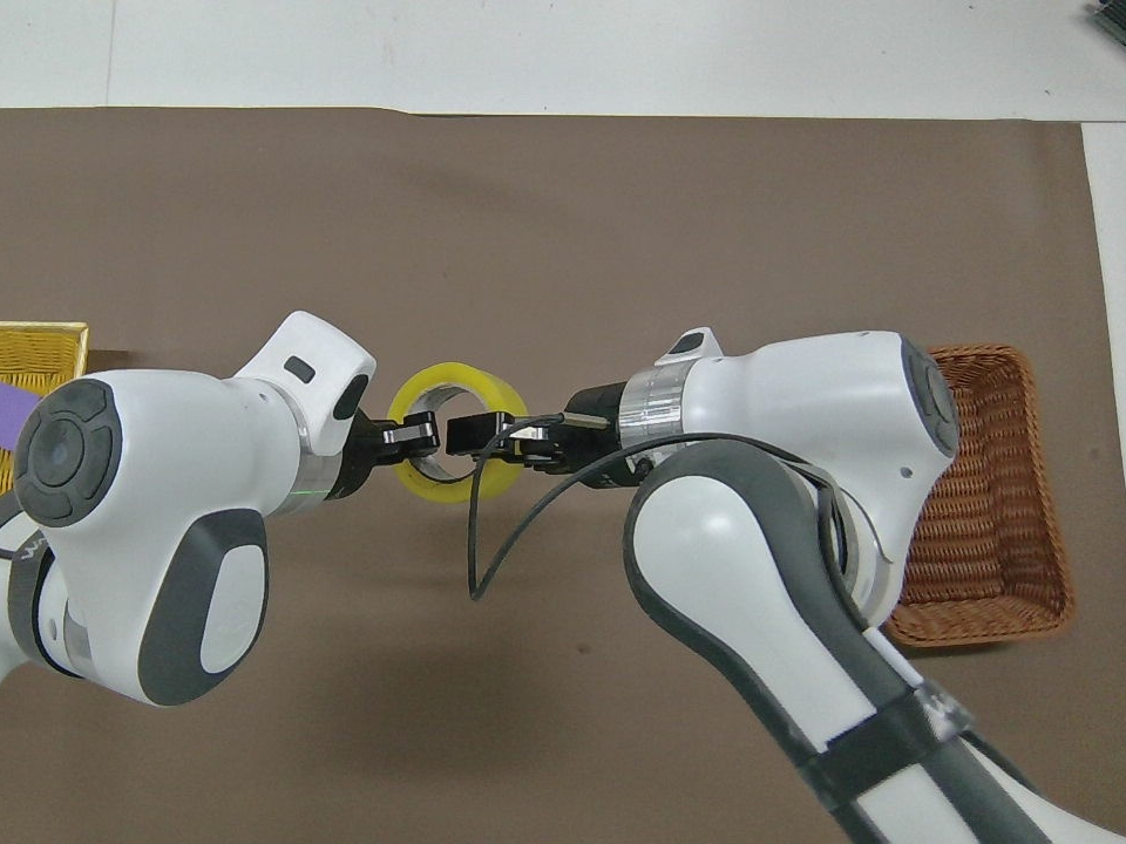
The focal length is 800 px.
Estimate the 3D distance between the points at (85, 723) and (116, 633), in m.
0.511
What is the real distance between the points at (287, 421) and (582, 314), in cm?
50.5
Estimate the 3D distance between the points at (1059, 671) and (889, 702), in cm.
71.9
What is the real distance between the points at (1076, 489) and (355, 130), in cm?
89.2
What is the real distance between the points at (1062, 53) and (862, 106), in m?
0.258
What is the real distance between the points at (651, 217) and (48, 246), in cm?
68.1
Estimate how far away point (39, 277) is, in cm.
89.8
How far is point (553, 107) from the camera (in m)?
0.937
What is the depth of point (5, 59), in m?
0.938
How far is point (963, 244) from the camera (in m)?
0.922
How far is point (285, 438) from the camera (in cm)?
46.8
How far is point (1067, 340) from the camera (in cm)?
89.6
